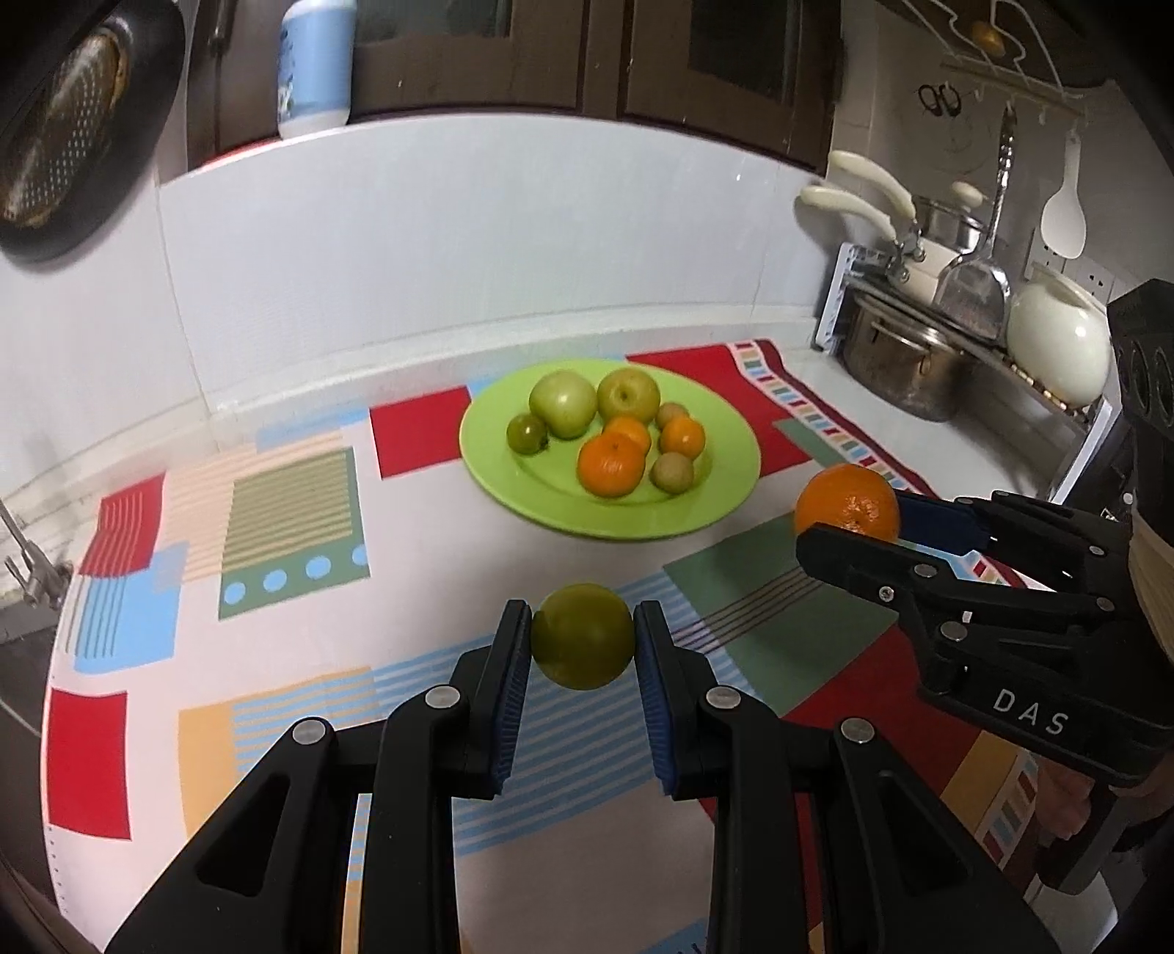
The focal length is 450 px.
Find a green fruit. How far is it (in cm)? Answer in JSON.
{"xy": [585, 634], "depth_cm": 10.8}
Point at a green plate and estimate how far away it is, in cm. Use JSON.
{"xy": [540, 488], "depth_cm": 28.1}
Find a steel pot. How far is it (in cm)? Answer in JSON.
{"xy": [907, 362], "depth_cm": 41.7}
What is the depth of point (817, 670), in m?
0.20
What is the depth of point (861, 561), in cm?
11.4
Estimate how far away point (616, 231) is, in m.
0.36
